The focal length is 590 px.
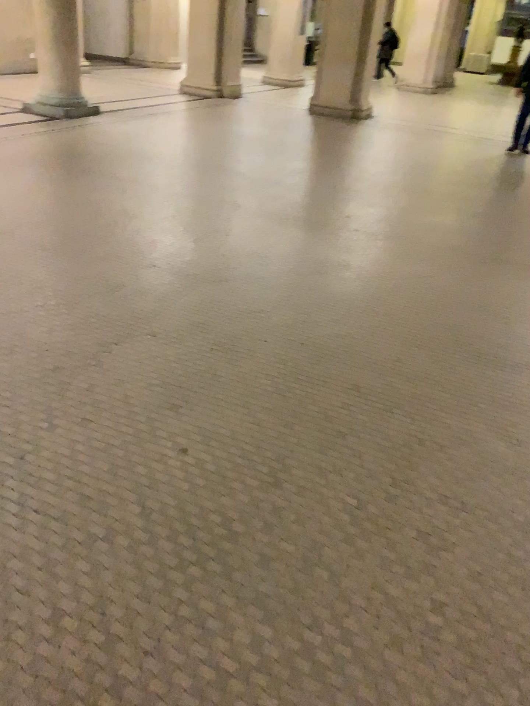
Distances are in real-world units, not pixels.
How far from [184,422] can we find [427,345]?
135cm

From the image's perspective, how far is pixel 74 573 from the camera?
1.55 meters

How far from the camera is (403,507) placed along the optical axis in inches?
74.4

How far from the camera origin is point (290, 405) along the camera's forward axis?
2334 mm

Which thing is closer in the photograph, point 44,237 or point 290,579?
point 290,579

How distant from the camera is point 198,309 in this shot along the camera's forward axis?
3014 mm

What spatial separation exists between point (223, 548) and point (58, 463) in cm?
64

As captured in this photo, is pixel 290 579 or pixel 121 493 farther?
pixel 121 493

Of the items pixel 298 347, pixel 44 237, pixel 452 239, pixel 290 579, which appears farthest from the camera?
pixel 452 239

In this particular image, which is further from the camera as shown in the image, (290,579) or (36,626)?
(290,579)

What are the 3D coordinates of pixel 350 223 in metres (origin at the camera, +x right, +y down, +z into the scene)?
(0.68, -0.95, 4.59)

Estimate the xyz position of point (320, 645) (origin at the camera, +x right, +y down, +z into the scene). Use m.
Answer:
(0.14, 0.74, 1.44)

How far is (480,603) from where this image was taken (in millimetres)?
1598

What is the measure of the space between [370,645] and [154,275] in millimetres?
2366

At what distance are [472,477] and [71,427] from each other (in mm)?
1427

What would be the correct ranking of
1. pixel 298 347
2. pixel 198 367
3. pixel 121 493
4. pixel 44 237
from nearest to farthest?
pixel 121 493
pixel 198 367
pixel 298 347
pixel 44 237

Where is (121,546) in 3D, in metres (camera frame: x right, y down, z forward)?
(-0.40, 0.57, 1.65)

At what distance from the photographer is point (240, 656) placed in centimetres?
139

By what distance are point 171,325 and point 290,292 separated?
2.61ft

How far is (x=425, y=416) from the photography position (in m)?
2.35

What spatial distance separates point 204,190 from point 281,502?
12.0 ft

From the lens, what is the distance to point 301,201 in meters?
5.00

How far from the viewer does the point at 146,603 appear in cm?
150
